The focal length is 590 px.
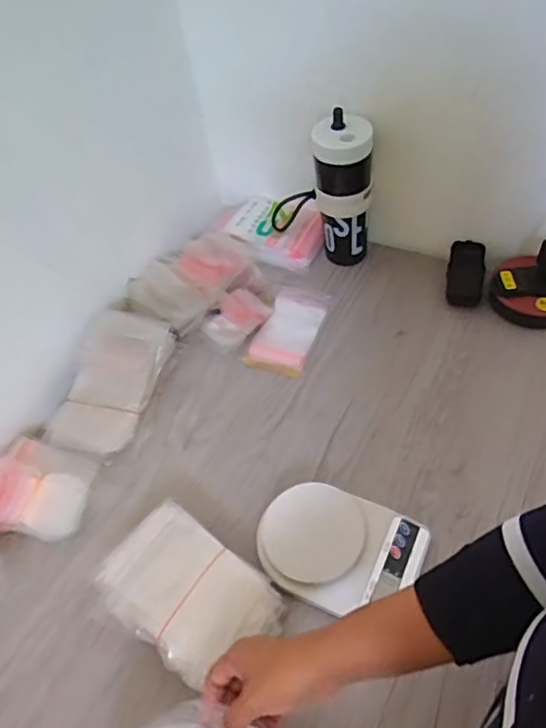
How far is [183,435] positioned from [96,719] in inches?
12.84

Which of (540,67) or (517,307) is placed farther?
(517,307)

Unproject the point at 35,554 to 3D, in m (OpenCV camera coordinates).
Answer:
(-0.279, 0.223, 0.720)

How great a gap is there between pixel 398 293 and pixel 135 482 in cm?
47.4

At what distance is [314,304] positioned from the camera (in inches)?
35.88

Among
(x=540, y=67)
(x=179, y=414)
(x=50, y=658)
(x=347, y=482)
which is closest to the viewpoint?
(x=540, y=67)

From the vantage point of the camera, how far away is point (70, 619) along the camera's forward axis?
678mm

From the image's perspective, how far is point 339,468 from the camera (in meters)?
0.760

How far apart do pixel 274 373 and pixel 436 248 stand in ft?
1.227

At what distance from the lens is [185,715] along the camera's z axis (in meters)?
0.539

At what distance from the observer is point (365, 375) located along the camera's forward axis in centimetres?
83.8

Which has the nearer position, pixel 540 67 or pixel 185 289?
pixel 540 67

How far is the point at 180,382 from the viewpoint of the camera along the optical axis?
858 mm

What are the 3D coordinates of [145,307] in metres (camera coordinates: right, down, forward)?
(-0.189, -0.086, 0.888)

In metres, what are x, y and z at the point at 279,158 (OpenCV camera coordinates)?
(0.010, -0.334, 0.951)

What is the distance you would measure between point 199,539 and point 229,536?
2.45 inches

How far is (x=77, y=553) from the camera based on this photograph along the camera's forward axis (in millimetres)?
726

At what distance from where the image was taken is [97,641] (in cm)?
66.1

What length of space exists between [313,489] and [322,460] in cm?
7.0

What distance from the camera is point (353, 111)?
0.790 metres

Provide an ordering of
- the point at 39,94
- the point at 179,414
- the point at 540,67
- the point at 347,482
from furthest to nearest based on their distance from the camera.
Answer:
the point at 39,94, the point at 179,414, the point at 347,482, the point at 540,67

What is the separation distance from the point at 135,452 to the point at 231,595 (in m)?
0.236

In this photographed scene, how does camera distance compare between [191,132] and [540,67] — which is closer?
[540,67]
